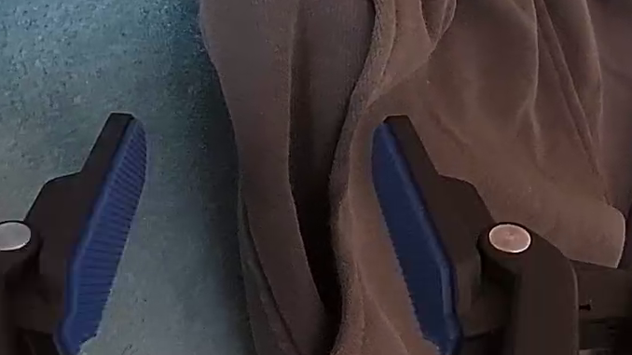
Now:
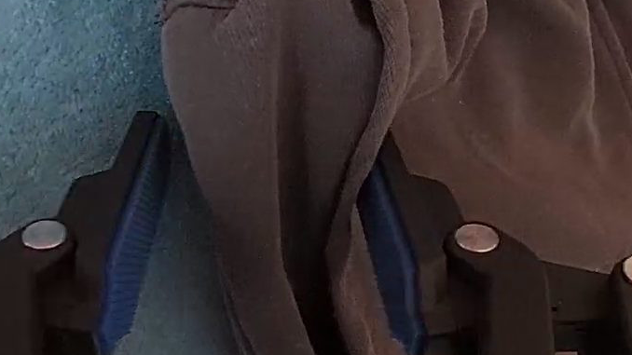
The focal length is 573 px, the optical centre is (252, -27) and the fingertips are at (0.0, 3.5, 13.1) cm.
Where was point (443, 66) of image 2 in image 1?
[423, 38]
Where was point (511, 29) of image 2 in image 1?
[472, 24]
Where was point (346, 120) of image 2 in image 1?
[344, 69]
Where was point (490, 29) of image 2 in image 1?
[457, 19]
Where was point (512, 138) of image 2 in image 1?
[467, 113]
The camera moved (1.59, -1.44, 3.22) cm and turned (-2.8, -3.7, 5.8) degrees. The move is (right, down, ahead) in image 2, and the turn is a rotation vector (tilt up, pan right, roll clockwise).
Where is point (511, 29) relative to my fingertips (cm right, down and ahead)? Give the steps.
Same point in image 1: (472, 24)
Lens distortion: large, but it mostly cancels out here
Corrected for the turn = (472, 24) rotated by (2.8, 3.7, -5.8) degrees = (518, -28)
Disparity in y = -28 - 29 = -57 px
Pixels from centre = -28 - (-27) = -1 px
Depth = (focal length · move down - pixels from centre · move ahead) / disparity = (573 · (-1.44) - (-1) · 3.22) / (-57) = (-825.12 - (-3.22)) / (-57) = -821.9 / (-57) = 14.4 cm
Right of the camera ≈ 7.0 cm
Down from the camera ≈ 1.5 cm
From the fingertips = (right, down, depth) - fingertips = (7.0, 1.5, 14.4) - (0.0, 3.5, 13.1) = (7.0, -2.0, 1.3) cm
Between the fingers? no
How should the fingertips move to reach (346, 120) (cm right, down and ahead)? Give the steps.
Same point in image 1: (344, 69)
Lens distortion: small
Corrected for the turn = (344, 69) rotated by (2.8, 3.7, -5.8) degrees = (390, 30)
Disparity in y = 30 - 120 = -90 px
Pixels from centre = 30 - (-27) = 57 px
Depth = (focal length · move down - pixels from centre · move ahead) / disparity = (573 · (-1.44) - 57 · 3.22) / (-90) = (-825.12 - 183.54) / (-90) = -1008.66 / (-90) = 11.2 cm
Right of the camera = (x - centre x) · depth / focal length = (346 - 252) · 11.2 / 573 = 1.8 cm
Down from the camera = (y - centre y) · depth / focal length = (120 - (-27)) · 11.2 / 573 = 2.9 cm
From the fingertips = (right, down, depth) - fingertips = (1.8, 2.9, 11.2) - (0.0, 3.5, 13.1) = (1.8, -0.6, -1.9) cm
Between the fingers? maybe
